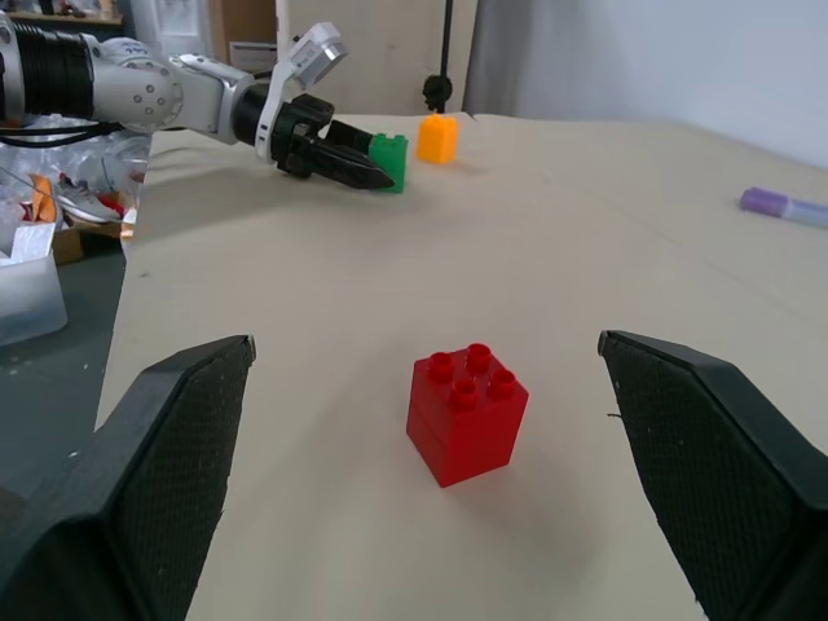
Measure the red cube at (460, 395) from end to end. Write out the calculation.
Real size ~ 4.9 cm
Endpoints: (445, 352), (489, 471)
Size in the image = sqrt((489 - 445)**2 + (471 - 352)**2) = 127 px
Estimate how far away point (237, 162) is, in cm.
48.1
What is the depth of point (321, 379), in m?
0.237
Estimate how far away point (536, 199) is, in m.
0.469
